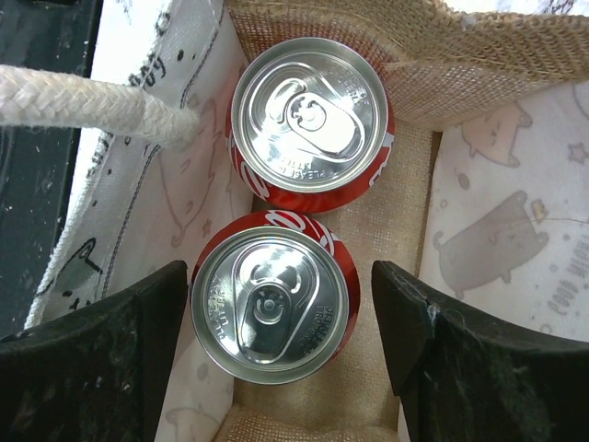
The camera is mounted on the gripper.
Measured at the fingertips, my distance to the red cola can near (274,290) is 2.6 centimetres.
